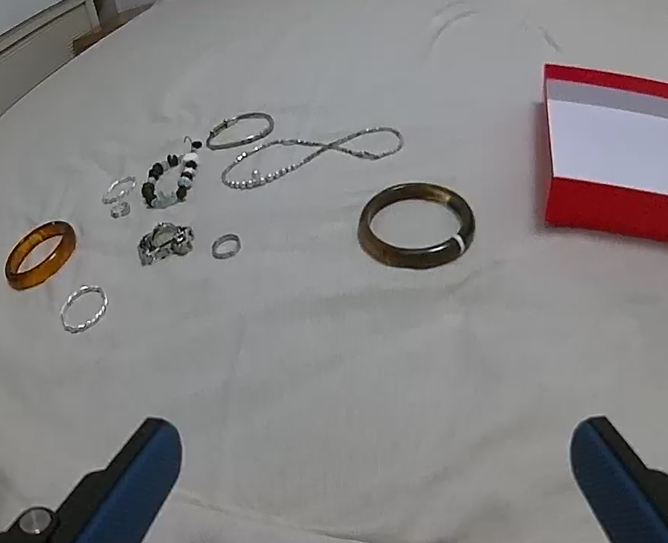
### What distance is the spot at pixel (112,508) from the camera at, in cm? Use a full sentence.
Along the camera's viewing axis, the spot at pixel (112,508) is 7 centimeters out.

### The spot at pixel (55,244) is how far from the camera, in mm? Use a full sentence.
The spot at pixel (55,244) is at a depth of 361 millimeters.

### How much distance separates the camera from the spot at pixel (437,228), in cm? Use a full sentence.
The spot at pixel (437,228) sits 30 centimeters from the camera.

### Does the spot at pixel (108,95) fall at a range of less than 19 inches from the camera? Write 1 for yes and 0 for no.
0

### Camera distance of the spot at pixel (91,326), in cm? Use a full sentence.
In this image, the depth of the spot at pixel (91,326) is roughly 28 centimeters.

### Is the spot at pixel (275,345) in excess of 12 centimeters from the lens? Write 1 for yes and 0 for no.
1

